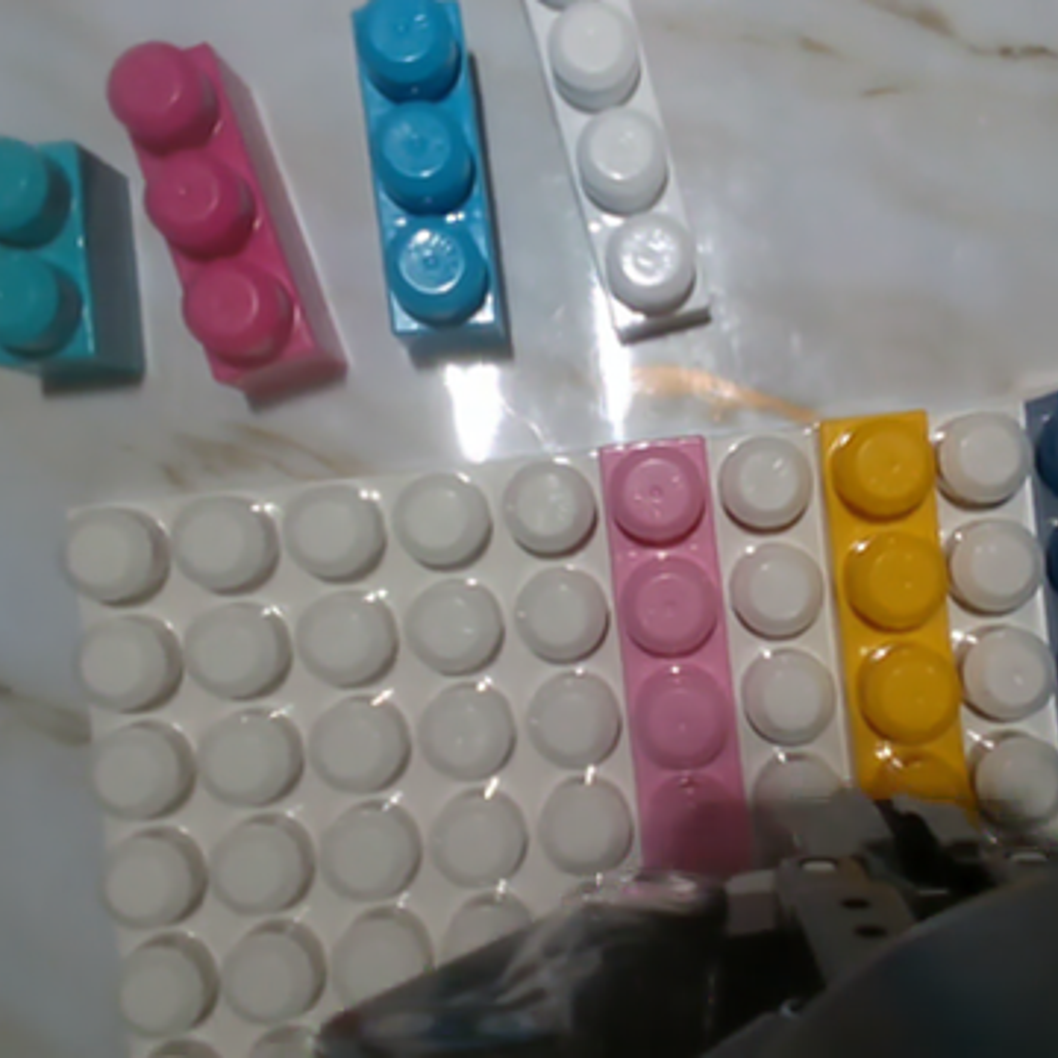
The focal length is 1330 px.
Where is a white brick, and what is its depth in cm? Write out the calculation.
Pixel: (618, 148)
Endpoints: (572, 173), (668, 147)
Apparent size = sqrt((668 - 572)^2 + (173 - 147)^2) = 99 px
Physical size: about 2.9 cm
Distance = focal length * physical size / apparent size = 1330 * 2.9 / 99 = 39.0 cm
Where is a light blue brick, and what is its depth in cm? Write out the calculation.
Pixel: (421, 163)
Endpoints: (375, 184), (486, 170)
Apparent size = sqrt((486 - 375)^2 + (184 - 170)^2) = 112 px
Physical size: about 3.3 cm
Distance = focal length * physical size / apparent size = 1330 * 3.3 / 112 = 39.2 cm
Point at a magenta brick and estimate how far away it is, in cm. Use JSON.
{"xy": [216, 204], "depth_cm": 36.6}
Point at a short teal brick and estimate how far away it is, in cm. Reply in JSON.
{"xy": [36, 251], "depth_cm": 38.4}
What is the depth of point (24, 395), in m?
0.422
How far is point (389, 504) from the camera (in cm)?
39.6
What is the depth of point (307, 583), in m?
0.394
